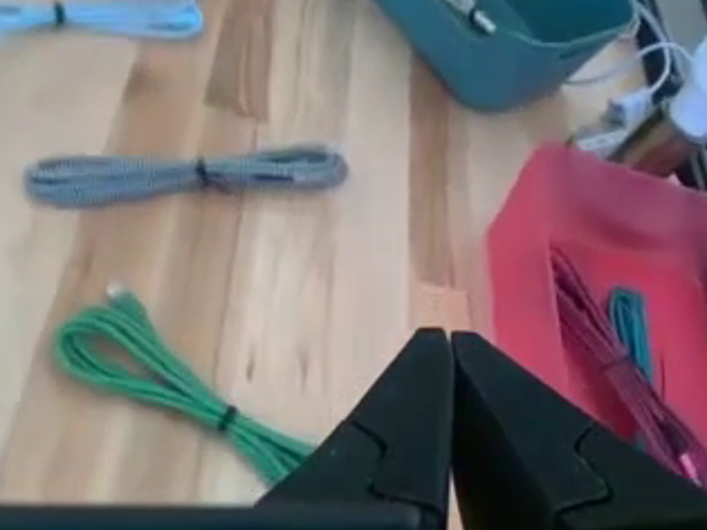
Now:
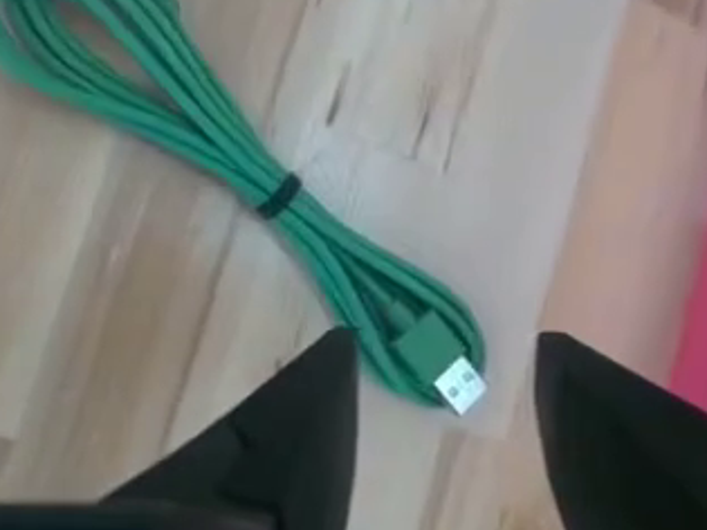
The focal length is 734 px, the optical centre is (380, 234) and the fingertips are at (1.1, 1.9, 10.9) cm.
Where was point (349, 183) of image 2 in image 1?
[267, 410]
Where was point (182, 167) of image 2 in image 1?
[168, 418]
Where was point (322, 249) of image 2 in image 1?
[257, 443]
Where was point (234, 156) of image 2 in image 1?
[198, 398]
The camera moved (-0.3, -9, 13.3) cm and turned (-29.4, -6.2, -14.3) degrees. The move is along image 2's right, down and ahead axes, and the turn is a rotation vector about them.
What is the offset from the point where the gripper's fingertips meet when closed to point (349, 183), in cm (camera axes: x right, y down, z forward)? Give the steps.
In image 1: (267, 410)
Lens distortion: small
With the camera's turn undone = (267, 410) rotated by (29.4, 6.2, 14.3) degrees = (355, 4)
Disparity in y = 4 - 183 = -179 px
Pixels from centre = 4 - 234 = -230 px
Depth = (focal length × move down - pixels from centre × move ahead) / disparity = (734 × (-9) - (-230) × 13.3) / (-179) = (-6606 - (-3059)) / (-179) = -3547 / (-179) = 19.8 cm
Right of the camera = (x - centre x) × depth / focal length = (349 - 380) × 19.8 / 734 = -0.8 cm
Down from the camera = (y - centre y) × depth / focal length = (183 - 234) × 19.8 / 734 = -1.4 cm
From the fingertips = (right, down, depth) - fingertips = (-0.8, -1.4, 19.8) - (1.1, 1.9, 10.9) = (-1.9, -3.3, 8.9) cm
If I closed now, would that point be between the fingertips? no
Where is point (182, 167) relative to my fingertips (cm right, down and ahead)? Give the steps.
In image 1: (168, 418)
Lens distortion: small
With the camera's turn undone = (168, 418) rotated by (29.4, 6.2, 14.3) degrees = (258, -12)
Disparity in y = -12 - 167 = -179 px
Pixels from centre = -12 - 234 = -246 px
Depth = (focal length × move down - pixels from centre × move ahead) / disparity = (734 × (-9) - (-246) × 13.3) / (-179) = (-6606 - (-3271.8)) / (-179) = -3334.2 / (-179) = 18.6 cm
Right of the camera = (x - centre x) × depth / focal length = (182 - 380) × 18.6 / 734 = -5.0 cm
Down from the camera = (y - centre y) × depth / focal length = (167 - 234) × 18.6 / 734 = -1.7 cm
From the fingertips = (right, down, depth) - fingertips = (-5.0, -1.7, 18.6) - (1.1, 1.9, 10.9) = (-6.1, -3.6, 7.7) cm
If I closed now, would that point be between the fingertips? no
